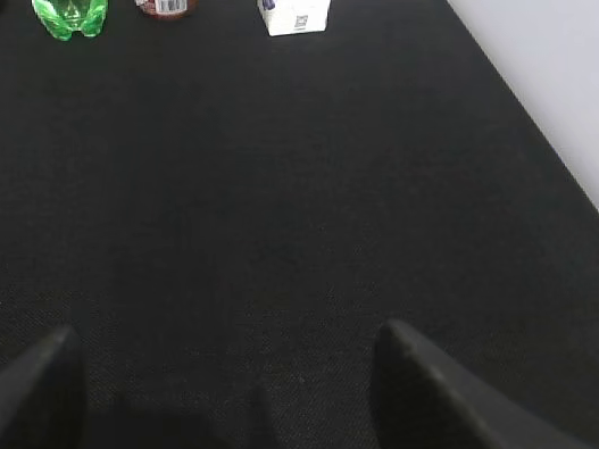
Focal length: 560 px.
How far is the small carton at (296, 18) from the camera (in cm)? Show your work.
Actual span ~ 5.1 cm
Opposite edges: (264, 18), (326, 18)
Span in the image = 326 - 264 = 62 px
Distance from the camera = focal length * actual span / span in the image = 560 * 5.1 / 62 = 46.1 cm
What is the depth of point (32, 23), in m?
0.454
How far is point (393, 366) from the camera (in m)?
0.104
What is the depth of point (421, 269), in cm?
32.1
